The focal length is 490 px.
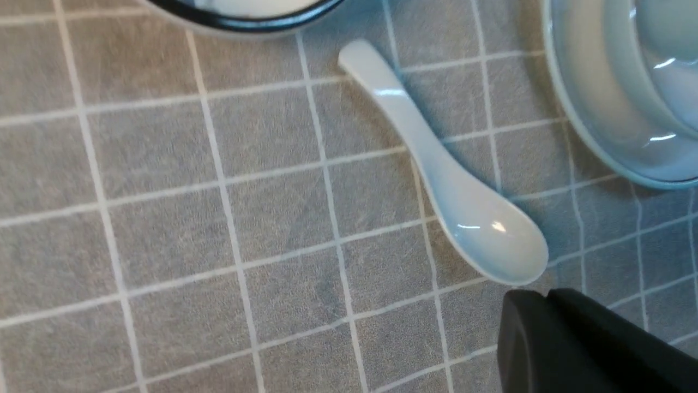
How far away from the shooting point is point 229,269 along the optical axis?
0.224 metres

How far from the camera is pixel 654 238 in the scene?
0.314 m

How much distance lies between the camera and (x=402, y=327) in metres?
0.254

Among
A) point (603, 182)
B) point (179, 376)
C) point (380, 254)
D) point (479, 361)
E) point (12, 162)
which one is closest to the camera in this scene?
point (12, 162)

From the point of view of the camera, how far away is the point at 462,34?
0.265 metres

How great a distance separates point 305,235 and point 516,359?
5.65 inches

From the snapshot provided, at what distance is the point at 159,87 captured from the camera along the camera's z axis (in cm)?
21.3

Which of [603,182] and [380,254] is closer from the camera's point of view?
[380,254]

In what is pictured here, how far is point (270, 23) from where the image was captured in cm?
17.7

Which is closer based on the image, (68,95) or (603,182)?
(68,95)

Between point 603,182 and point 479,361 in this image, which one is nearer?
point 479,361

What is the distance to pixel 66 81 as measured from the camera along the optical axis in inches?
7.92

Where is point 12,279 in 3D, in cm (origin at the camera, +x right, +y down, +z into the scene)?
(-13.3, 3.0, 19.5)

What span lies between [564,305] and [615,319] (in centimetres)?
1.1

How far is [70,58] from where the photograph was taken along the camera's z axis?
202 millimetres

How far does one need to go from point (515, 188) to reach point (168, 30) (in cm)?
19.4

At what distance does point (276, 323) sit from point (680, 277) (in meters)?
0.267

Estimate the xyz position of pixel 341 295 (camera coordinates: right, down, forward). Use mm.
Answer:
(-5, 46, 243)

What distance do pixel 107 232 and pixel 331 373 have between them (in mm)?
121

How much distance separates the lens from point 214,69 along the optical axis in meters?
0.221

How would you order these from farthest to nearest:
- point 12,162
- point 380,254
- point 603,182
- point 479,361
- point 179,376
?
point 603,182
point 479,361
point 380,254
point 179,376
point 12,162

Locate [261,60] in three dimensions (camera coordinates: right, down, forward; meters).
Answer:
(-0.041, -0.066, 0.228)

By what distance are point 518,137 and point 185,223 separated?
18.2 centimetres
